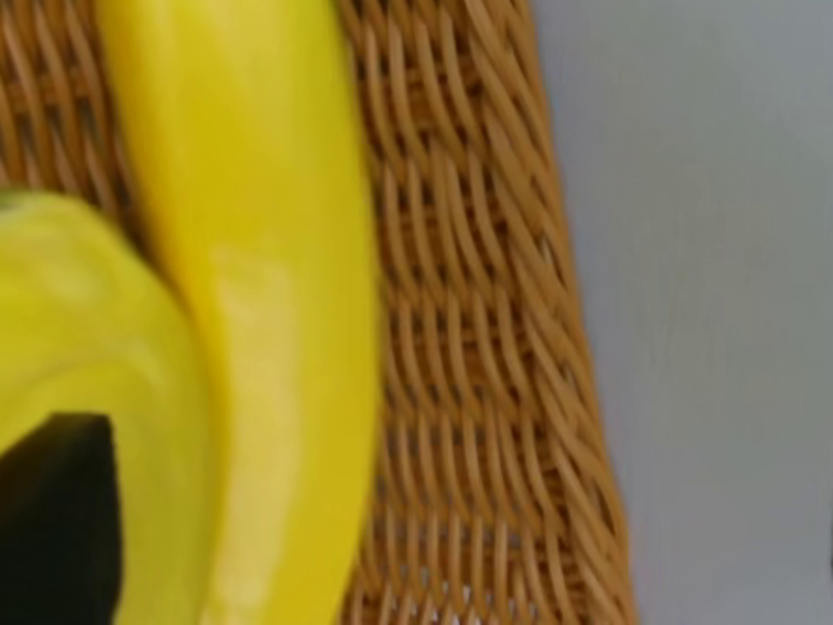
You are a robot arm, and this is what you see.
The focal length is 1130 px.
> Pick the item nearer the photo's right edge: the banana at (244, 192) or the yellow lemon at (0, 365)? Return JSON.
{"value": "the banana"}
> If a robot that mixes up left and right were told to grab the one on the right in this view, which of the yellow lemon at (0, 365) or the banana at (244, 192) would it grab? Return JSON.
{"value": "the yellow lemon"}
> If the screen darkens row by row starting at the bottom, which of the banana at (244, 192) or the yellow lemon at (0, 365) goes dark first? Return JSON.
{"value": "the yellow lemon"}
